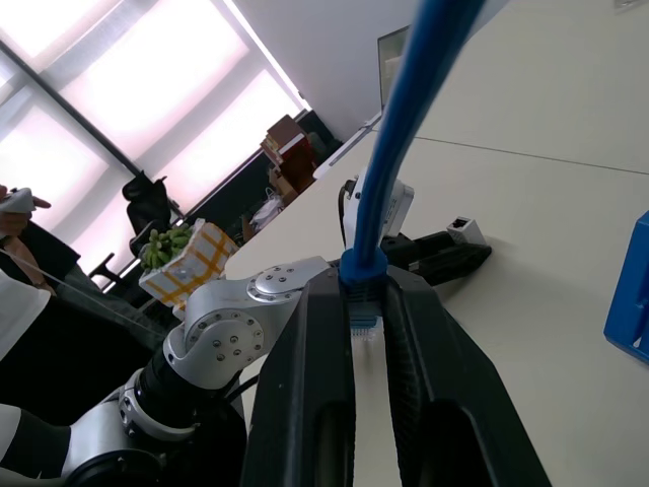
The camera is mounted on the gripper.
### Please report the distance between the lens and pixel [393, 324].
0.076 m

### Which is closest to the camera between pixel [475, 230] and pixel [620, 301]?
pixel [620, 301]

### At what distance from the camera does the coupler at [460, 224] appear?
0.341 m

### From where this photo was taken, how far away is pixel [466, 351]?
0.066 m

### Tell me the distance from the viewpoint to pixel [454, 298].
0.332 m

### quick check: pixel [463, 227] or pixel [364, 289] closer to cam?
pixel [364, 289]

